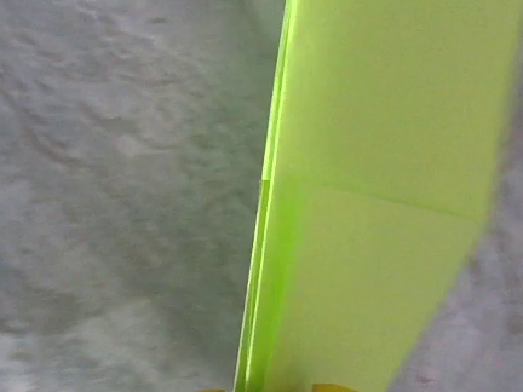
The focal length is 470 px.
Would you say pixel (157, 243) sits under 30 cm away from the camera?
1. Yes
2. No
1
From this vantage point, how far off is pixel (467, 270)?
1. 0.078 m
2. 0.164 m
2
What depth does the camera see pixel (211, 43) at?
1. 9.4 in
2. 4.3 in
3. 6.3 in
2
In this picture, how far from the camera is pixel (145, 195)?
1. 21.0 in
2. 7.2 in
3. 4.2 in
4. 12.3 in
3
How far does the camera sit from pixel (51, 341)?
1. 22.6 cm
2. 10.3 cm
2
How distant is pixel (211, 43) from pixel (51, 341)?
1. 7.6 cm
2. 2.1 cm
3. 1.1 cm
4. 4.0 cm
1
